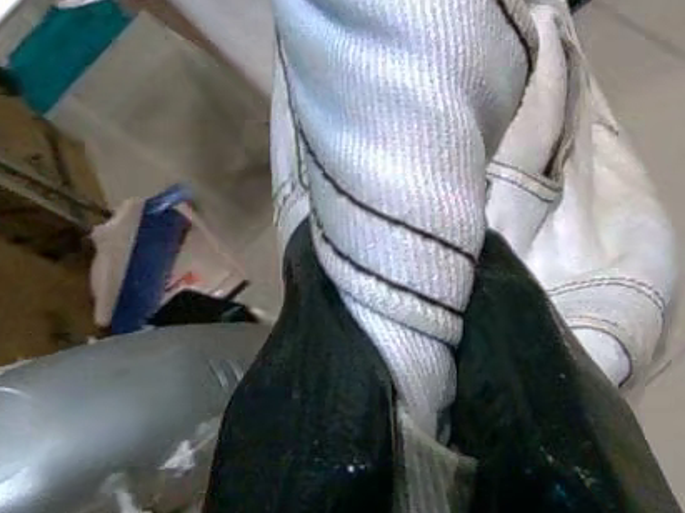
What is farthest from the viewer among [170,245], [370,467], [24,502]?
[170,245]

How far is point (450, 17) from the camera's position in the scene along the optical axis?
6.4 cm

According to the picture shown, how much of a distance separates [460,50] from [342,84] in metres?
0.012

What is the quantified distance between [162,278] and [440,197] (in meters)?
1.170

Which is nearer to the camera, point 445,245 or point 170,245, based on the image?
point 445,245

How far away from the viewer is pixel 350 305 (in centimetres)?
6.8

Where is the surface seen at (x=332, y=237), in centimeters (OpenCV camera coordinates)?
(-0.1, -0.2, 6.8)

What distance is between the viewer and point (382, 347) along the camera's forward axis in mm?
65

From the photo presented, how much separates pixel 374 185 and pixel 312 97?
1.2cm

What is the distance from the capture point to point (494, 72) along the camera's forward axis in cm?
7.0

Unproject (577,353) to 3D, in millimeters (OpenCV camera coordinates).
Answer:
(24, 10, 69)

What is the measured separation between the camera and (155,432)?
349 mm

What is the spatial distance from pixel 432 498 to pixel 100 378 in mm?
311

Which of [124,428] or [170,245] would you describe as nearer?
[124,428]

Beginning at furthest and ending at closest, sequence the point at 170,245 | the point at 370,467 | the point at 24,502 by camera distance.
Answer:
the point at 170,245 > the point at 24,502 > the point at 370,467

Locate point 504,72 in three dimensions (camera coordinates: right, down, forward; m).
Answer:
(0.018, -0.020, 0.072)

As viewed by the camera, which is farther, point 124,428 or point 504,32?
point 124,428

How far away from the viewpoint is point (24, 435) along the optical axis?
31.1 centimetres

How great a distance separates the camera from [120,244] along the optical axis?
1.123 metres

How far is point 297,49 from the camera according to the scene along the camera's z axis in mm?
72

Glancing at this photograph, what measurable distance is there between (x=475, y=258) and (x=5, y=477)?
29.7cm

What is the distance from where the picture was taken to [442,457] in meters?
0.065

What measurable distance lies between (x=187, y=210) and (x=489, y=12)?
46.79 inches
